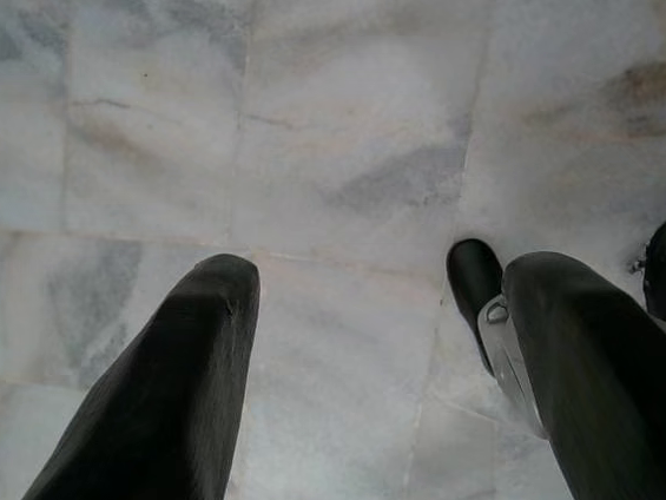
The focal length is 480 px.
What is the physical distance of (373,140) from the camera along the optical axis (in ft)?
2.087

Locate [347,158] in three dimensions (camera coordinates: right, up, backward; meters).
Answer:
(0.020, 0.123, -0.645)

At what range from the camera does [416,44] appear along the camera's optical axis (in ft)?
2.016

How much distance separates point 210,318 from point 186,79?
26.83 inches

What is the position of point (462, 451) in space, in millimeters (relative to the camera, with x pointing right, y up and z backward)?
(178, -276, -650)

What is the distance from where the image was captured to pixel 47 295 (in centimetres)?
75.7

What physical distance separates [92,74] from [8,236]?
0.287m

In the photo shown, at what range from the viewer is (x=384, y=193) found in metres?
0.640

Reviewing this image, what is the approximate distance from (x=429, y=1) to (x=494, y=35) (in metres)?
0.095

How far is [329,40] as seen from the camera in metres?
0.634

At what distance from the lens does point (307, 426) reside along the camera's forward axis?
2.267 ft

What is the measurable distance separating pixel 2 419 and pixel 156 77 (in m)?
0.605

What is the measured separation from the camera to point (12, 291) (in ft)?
2.527

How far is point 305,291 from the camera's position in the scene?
67.2 centimetres

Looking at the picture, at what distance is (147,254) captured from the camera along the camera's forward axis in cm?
71.5

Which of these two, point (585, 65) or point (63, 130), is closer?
point (585, 65)

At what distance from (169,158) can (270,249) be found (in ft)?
0.650

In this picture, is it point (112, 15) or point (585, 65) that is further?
point (112, 15)

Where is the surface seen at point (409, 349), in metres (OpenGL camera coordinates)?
(0.105, -0.136, -0.651)

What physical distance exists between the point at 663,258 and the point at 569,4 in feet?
1.101
